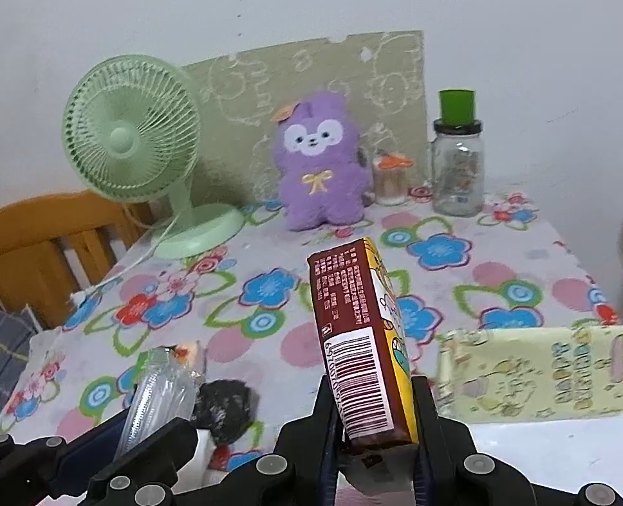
Input: Given the barcoded carton at (370,357) and the point at (550,80), return the one farther from the camera.
Output: The point at (550,80)
Input: Can you tell me whether the point at (60,337) or the point at (101,427) is closer to the camera?
Output: The point at (101,427)
Input: the point at (363,335) further from lens than the point at (530,502)
(yes/no)
Output: Yes
Input: Need to know the nearer one: the point at (560,98) or the point at (172,411).
Output: The point at (172,411)
Input: Between the point at (550,80) and the barcoded carton at (370,357), what's the distance?
Output: Approx. 697 millimeters
